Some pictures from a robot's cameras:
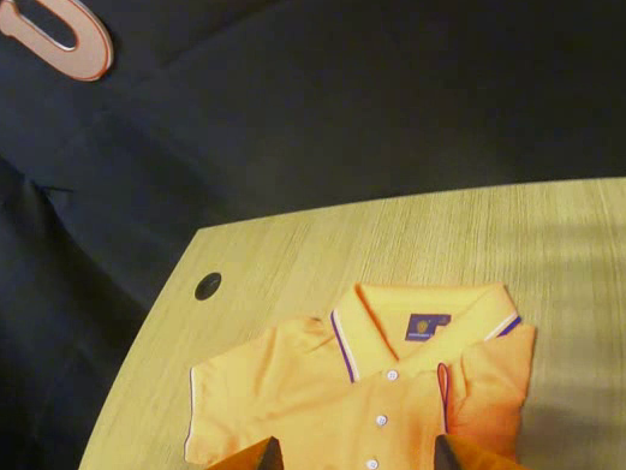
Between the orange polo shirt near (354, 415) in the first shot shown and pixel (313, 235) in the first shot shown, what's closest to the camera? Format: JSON {"estimate": "orange polo shirt near (354, 415) in the first shot shown"}
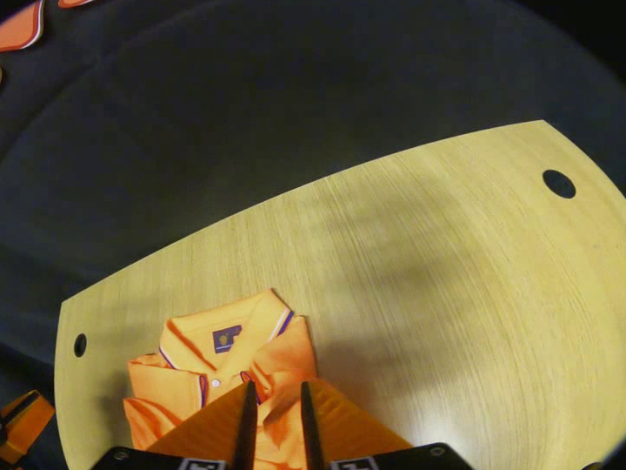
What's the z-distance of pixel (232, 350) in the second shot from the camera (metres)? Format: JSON {"estimate_m": 0.240}
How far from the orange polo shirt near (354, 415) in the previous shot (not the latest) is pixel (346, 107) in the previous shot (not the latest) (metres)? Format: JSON {"estimate_m": 0.327}
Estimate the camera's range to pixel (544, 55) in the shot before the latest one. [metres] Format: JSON {"estimate_m": 0.240}
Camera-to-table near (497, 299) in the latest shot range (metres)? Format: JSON {"estimate_m": 0.210}
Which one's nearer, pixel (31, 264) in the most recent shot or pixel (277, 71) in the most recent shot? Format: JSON {"estimate": "pixel (277, 71) in the most recent shot"}
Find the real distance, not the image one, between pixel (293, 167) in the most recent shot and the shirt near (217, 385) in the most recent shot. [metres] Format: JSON {"estimate_m": 0.283}
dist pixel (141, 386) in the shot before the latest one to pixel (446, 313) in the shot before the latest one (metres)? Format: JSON {"estimate_m": 0.425}
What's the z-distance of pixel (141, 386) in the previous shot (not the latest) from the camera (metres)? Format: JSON {"estimate_m": 0.465}
